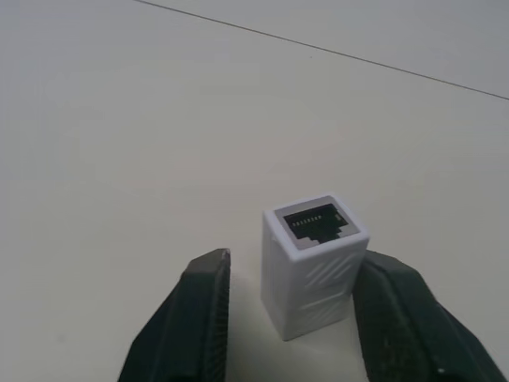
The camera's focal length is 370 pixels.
Before I go further, how long is the white coupler at column 314, row 263? Answer: Probably 3.4 cm.
Determine the physical width of the white coupler at column 314, row 263. Answer: Maybe 2.4 cm.
